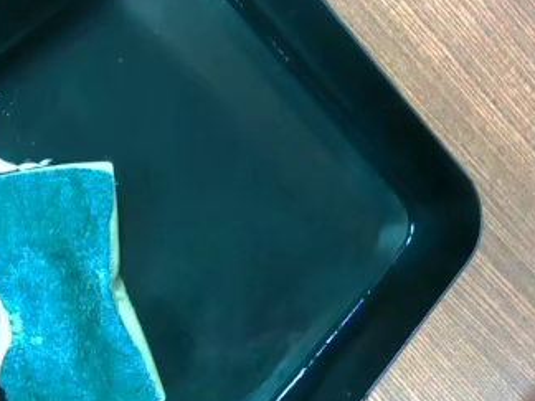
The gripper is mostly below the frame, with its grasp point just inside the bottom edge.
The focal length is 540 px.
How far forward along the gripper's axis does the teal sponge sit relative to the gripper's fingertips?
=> 6.8 cm
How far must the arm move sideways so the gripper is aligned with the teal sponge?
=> Left: 6.8 cm
